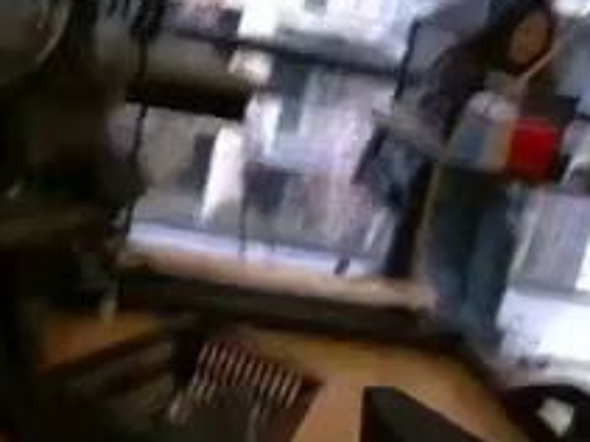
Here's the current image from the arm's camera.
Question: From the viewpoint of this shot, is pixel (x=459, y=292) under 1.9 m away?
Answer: No.

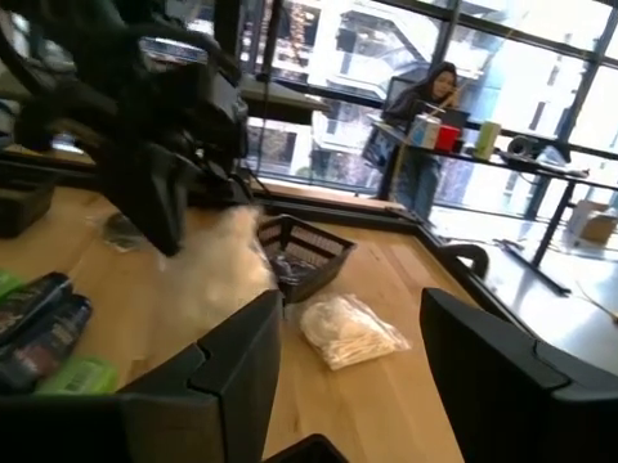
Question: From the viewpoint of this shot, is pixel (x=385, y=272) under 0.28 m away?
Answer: No.

